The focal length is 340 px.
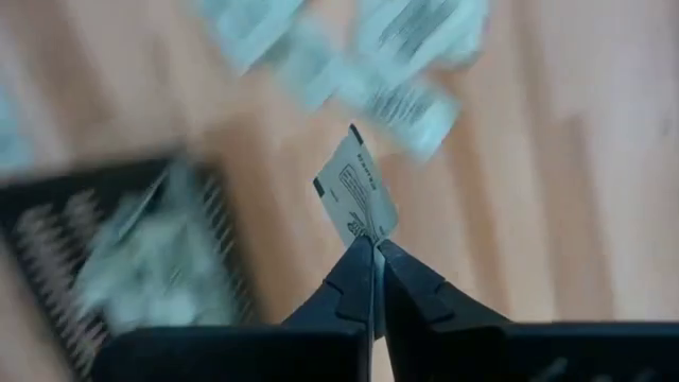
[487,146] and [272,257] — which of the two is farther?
[272,257]

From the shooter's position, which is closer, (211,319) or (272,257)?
(211,319)

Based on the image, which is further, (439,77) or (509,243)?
(509,243)

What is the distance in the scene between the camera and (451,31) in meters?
0.17

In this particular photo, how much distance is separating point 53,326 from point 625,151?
12.84 inches

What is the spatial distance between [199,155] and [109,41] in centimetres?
7.8

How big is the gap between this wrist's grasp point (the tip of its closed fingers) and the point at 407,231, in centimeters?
10.0

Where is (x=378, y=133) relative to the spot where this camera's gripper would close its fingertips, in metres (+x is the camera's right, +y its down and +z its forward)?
(0.007, -0.051, 0.082)

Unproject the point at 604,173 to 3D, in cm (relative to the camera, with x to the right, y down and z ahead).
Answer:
(14.1, -1.0, 18.6)

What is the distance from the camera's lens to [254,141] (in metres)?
0.20

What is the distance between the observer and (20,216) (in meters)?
0.17

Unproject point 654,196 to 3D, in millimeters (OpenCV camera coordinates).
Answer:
(169, 3, 187)

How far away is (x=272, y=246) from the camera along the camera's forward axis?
215 millimetres

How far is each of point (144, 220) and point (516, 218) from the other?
203mm

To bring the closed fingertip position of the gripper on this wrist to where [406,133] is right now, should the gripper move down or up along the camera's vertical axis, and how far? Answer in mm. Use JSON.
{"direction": "up", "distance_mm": 51}

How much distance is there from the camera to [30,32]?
193mm

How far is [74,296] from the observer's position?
187mm

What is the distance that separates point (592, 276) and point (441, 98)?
0.457 ft

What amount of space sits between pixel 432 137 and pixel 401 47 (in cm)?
5.0

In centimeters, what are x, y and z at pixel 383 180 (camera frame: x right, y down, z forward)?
(2.1, -0.6, 19.8)

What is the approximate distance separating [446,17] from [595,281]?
175 mm

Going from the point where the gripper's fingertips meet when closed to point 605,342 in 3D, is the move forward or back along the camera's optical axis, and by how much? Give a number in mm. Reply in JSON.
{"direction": "back", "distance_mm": 74}

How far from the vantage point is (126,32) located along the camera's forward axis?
0.19 meters

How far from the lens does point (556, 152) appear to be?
18.6cm

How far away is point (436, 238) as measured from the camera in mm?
205
